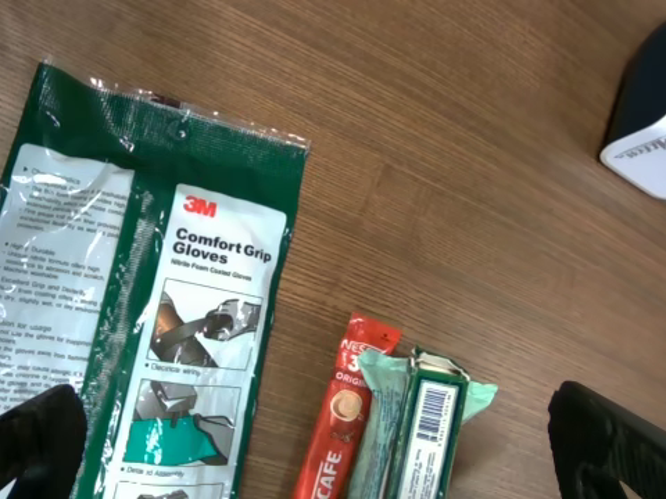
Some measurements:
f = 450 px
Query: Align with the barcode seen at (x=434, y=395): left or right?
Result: right
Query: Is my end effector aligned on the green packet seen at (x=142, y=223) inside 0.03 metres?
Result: no
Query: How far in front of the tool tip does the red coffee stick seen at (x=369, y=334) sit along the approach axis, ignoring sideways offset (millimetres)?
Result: approximately 138 millimetres
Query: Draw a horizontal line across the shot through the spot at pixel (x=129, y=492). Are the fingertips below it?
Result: no
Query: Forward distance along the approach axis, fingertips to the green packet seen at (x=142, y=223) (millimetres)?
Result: approximately 125 millimetres
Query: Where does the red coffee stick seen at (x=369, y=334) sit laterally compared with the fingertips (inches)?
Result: right by 1.1 inches
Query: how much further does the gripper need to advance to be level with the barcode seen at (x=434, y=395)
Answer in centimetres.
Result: approximately 8.1 centimetres
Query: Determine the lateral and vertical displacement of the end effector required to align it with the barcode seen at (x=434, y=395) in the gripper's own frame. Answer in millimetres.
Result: right by 52 millimetres / down by 74 millimetres
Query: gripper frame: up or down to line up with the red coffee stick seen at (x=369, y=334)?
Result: down
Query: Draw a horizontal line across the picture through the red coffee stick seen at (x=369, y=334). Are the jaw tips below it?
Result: yes
